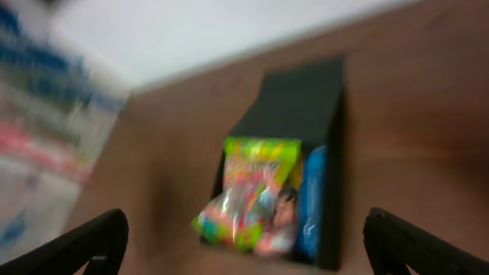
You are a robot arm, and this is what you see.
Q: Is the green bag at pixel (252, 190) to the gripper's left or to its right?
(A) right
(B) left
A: A
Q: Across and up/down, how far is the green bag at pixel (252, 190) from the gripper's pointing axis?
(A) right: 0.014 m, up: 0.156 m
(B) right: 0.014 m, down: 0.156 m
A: B
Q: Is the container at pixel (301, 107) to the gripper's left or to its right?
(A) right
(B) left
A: A
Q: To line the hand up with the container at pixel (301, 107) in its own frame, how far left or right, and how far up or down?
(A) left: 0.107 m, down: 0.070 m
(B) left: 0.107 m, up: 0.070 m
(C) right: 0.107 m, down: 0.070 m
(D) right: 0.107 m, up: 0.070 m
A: C
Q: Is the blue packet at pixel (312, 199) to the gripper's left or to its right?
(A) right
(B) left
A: A
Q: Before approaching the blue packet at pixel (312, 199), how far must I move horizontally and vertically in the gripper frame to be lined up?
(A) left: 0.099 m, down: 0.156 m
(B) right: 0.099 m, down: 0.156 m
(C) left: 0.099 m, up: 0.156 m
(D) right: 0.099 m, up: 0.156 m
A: B
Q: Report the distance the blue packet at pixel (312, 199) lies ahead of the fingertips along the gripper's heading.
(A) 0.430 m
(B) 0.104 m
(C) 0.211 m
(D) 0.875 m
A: C
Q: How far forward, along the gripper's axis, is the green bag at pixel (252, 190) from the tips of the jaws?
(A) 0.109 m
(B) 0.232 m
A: B
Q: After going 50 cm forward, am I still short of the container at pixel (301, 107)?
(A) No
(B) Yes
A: A
